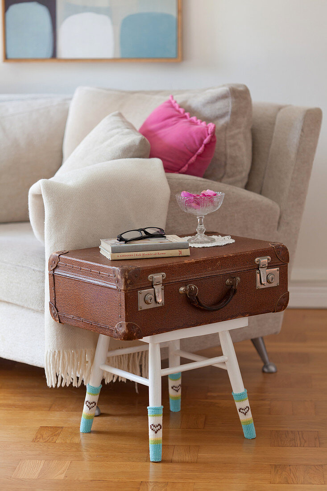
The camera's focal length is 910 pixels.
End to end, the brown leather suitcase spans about 0.58 m.
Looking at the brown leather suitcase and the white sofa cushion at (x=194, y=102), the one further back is the white sofa cushion.
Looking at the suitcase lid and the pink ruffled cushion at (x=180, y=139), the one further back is the pink ruffled cushion.
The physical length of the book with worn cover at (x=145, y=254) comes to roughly 0.21 m.
